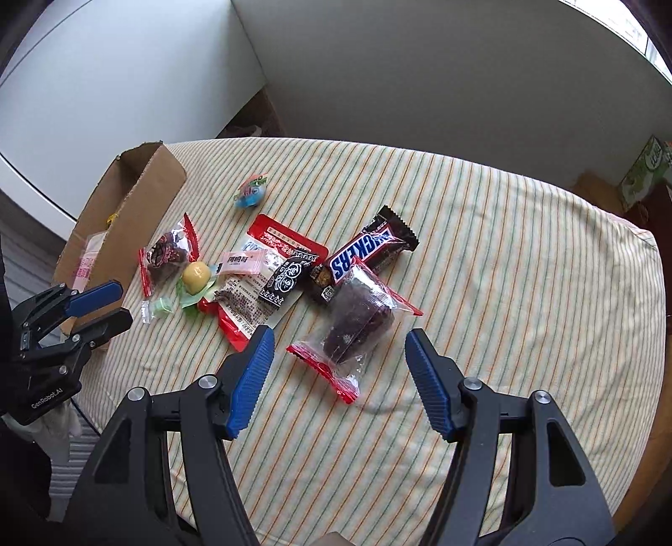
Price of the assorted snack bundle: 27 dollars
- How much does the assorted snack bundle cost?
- The assorted snack bundle costs 27 dollars.
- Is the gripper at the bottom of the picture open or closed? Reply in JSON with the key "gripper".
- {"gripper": "open"}
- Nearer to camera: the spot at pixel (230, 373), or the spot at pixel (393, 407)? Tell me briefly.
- The spot at pixel (230, 373), it seems.
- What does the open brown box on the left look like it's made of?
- It seems to be made of cardboard.
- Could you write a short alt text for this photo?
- Robot grippers with blue pads reach toward wrapped snacks and sweets scattered on a striped cloth beside a small box.
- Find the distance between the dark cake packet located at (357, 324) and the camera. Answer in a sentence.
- I'd estimate 5.4 in.
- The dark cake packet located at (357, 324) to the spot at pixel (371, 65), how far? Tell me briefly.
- About 24.5 in.
